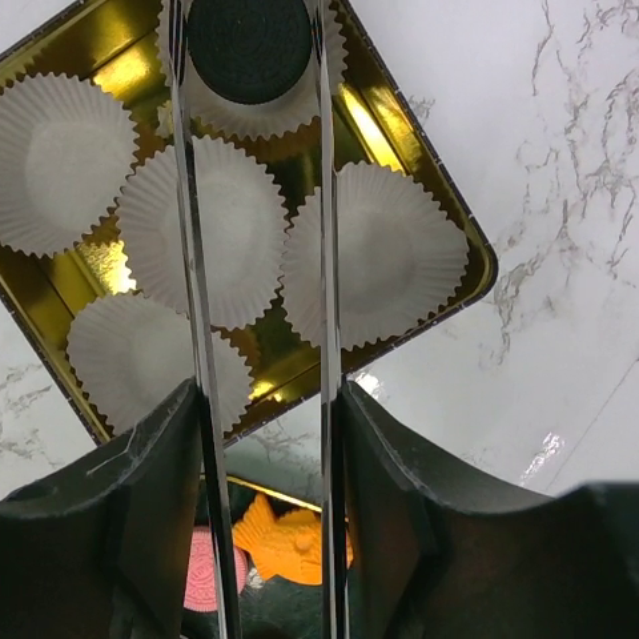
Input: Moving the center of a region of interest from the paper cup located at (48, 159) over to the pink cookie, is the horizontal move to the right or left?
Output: right
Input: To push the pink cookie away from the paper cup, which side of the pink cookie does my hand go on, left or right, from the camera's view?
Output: left
